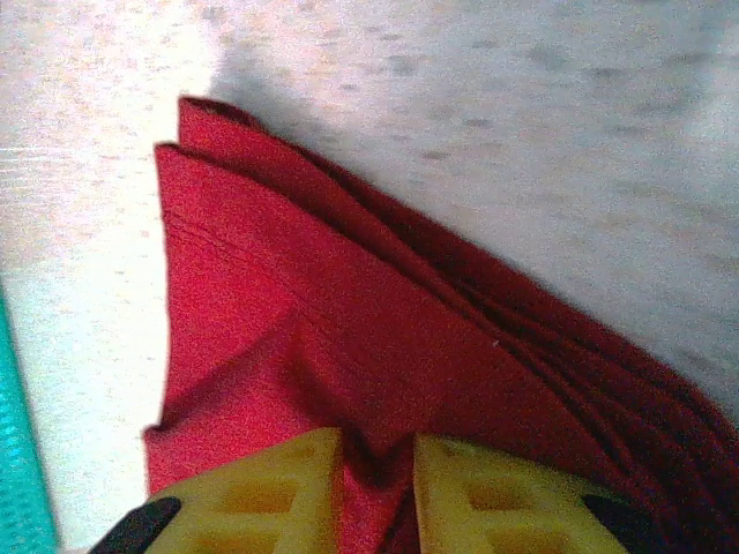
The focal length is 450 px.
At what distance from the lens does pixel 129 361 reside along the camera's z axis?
21.5 cm

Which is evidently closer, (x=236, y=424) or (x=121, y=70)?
(x=236, y=424)

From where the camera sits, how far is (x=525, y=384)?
0.072m

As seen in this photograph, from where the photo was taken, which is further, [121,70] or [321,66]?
[121,70]

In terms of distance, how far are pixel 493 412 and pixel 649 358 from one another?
25mm

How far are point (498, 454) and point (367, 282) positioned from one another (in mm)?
40

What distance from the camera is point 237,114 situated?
0.120 m

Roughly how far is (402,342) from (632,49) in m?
0.058

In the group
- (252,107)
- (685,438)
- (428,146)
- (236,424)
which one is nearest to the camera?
(685,438)

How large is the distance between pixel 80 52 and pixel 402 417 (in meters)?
0.204

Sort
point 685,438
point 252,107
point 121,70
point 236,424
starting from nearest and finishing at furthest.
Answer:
point 685,438, point 252,107, point 236,424, point 121,70

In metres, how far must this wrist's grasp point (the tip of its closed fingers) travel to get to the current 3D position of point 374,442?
0.003

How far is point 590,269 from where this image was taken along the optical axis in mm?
68

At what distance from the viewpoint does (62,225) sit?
0.250 m

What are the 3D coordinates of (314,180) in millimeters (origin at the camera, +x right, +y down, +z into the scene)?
(-13, -22, 101)

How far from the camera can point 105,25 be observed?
167mm

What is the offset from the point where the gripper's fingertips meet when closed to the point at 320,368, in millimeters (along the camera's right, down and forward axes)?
(-13, -14, 12)

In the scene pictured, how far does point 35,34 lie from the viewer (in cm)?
22.3

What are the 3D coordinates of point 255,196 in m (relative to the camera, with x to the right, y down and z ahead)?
(-0.029, -0.022, 0.115)

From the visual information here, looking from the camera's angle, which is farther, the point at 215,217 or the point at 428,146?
the point at 215,217

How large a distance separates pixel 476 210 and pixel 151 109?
129 millimetres

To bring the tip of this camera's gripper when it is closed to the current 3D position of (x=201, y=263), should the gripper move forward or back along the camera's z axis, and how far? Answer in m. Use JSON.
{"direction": "forward", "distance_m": 0.049}

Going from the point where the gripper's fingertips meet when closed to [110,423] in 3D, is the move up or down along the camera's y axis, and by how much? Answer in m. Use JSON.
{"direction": "down", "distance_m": 0.046}

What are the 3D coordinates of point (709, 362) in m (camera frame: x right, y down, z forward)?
(0.046, 0.011, 0.060)

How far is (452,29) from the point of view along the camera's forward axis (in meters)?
0.076

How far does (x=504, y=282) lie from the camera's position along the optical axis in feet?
0.249
